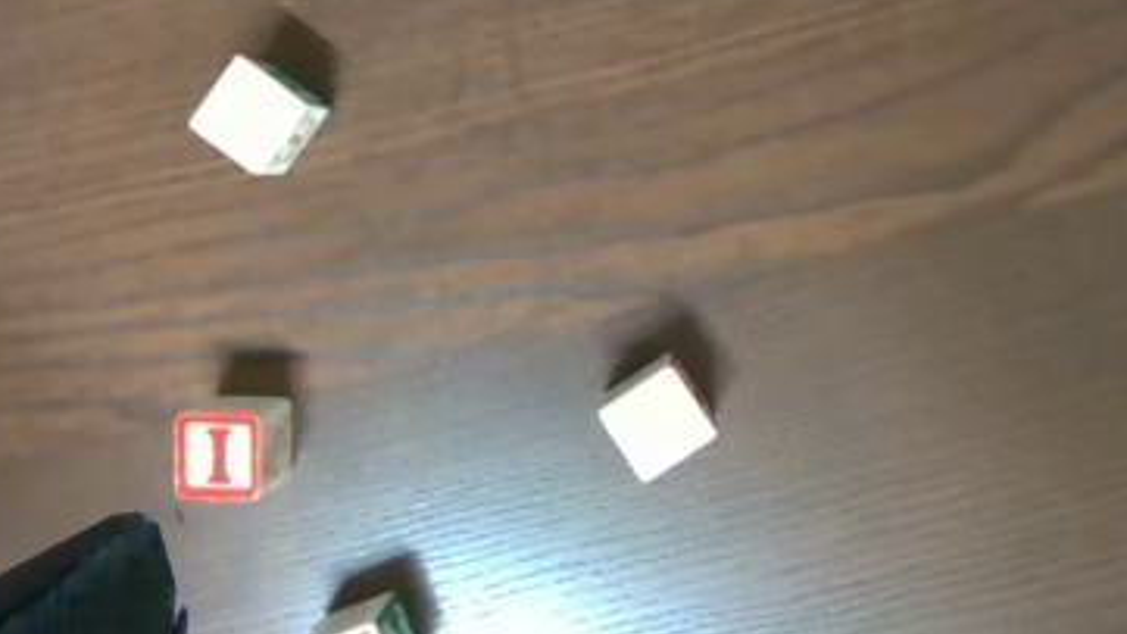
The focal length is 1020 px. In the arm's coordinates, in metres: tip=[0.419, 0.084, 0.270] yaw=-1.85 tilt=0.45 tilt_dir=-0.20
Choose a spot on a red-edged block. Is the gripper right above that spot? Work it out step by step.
Red-edged block: at (216, 438)
Spot straight below the gripper: (679, 326)
Gap right in the picture: about -0.159 m
Gap up in the picture: about -0.038 m
Picture right, in the arm's axes = (cos(yaw), sin(yaw)) = (cos(-1.85), sin(-1.85)) = (-0.276, -0.961)
Picture up, in the arm's axes = (-sin(yaw), cos(yaw)) = (0.961, -0.276)
Move = gap right * picture right + gap up * picture up = -0.159 * (-0.276, -0.961) + (-0.038) * (0.961, -0.276) = (0.007, 0.163) m
Goal = tip + move = (0.419, 0.084) + (0.007, 0.163) = (0.426, 0.247) m
Distance to move = sqrt(0.007^2 + 0.163^2) = 0.163 m
Lined up (within 0.02 m)? 0.163 >= 0.02, so no
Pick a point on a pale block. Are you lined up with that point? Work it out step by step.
Pale block: at (654, 410)
Spot straight below the gripper: (679, 326)
Gap right in the picture: about -0.008 m
Gap up in the picture: about -0.026 m
Picture right, in the arm's axes = (cos(yaw), sin(yaw)) = (cos(-1.85), sin(-1.85)) = (-0.276, -0.961)
Picture up, in the arm's axes = (-sin(yaw), cos(yaw)) = (0.961, -0.276)
Move = gap right * picture right + gap up * picture up = -0.008 * (-0.276, -0.961) + (-0.026) * (0.961, -0.276) = (-0.023, 0.015) m
Goal = tip + move = (0.419, 0.084) + (-0.023, 0.015) = (0.396, 0.099) m
Distance to move = sqrt((-0.023)^2 + 0.015^2) = 0.027 m
Lined up (within 0.02 m)? 0.027 >= 0.02, so no
